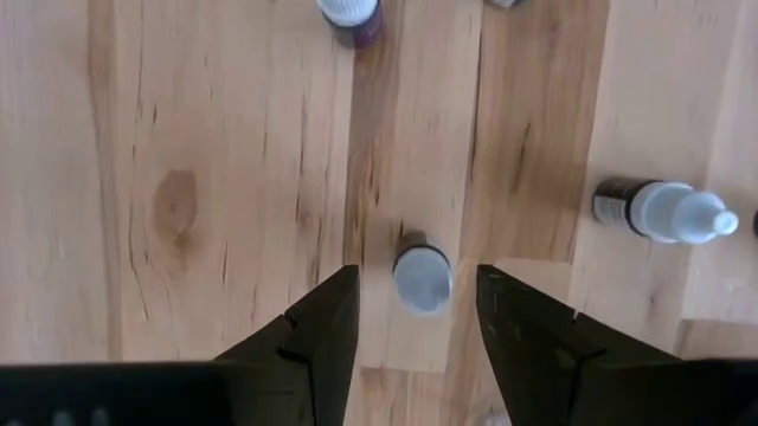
Prompt: If the image were flipped top-to-bottom, would the white cap at (422, 276) lie to the left or right of the bottle at (672, 213)?
Response: left

Prompt: A cursor meant for the bottle at (672, 213) was placed on the white cap at (422, 276) by mistake. Which direction, as seen in this photo, corrects it: left or right?
Response: right

